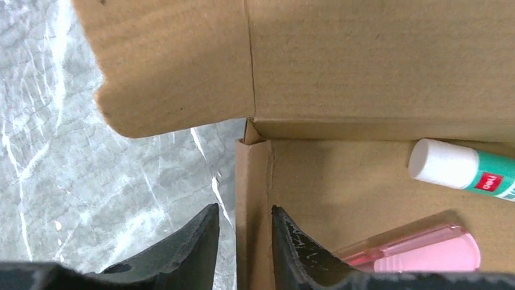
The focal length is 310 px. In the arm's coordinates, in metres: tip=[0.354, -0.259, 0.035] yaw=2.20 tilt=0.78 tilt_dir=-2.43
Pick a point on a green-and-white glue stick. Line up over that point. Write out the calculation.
Green-and-white glue stick: pixel (452, 165)
Going straight down, the gripper lands at: (245, 211)
Error right in the image: about 0.091 m
Error up in the image: about 0.024 m
Image right, in the arm's axes = (cos(yaw), sin(yaw)) = (cos(2.20), sin(2.20)) = (-0.589, 0.808)
Image up, in the arm's axes = (-sin(yaw), cos(yaw)) = (-0.808, -0.589)
Move = error right * image right + error up * image up = 0.091 * (-0.589, 0.808) + 0.024 * (-0.808, -0.589) = (-0.073, 0.059) m
Goal = tip + move = (0.354, -0.259) + (-0.073, 0.059) = (0.281, -0.200) m
Distance to move = sqrt((-0.073)^2 + 0.059^2) = 0.094 m
Lined up already (within 0.02 m)? 0.094 >= 0.02, so no
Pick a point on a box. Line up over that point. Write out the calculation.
Box: pixel (353, 77)
Going straight down, the gripper lands at: (245, 211)
Error right in the image: about 0.039 m
Error up in the image: about 0.054 m
Image right, in the arm's axes = (cos(yaw), sin(yaw)) = (cos(2.20), sin(2.20)) = (-0.589, 0.808)
Image up, in the arm's axes = (-sin(yaw), cos(yaw)) = (-0.808, -0.589)
Move = error right * image right + error up * image up = 0.039 * (-0.589, 0.808) + 0.054 * (-0.808, -0.589) = (-0.067, 0.000) m
Goal = tip + move = (0.354, -0.259) + (-0.067, 0.000) = (0.287, -0.259) m
Distance to move = sqrt((-0.067)^2 + 0.000^2) = 0.067 m
Lined up already (within 0.02 m)? 0.067 >= 0.02, so no
